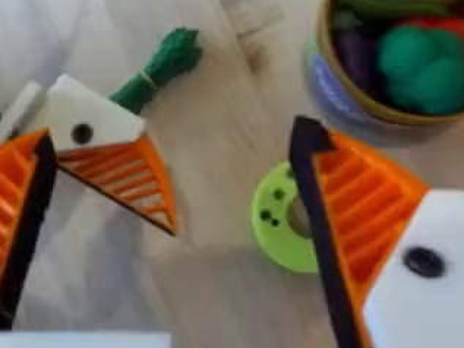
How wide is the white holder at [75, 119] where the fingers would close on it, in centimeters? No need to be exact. 4 centimeters
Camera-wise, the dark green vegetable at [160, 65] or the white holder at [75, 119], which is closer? the white holder
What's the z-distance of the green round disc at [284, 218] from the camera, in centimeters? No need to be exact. 40 centimeters
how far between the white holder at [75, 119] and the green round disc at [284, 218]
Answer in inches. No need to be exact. 8 inches
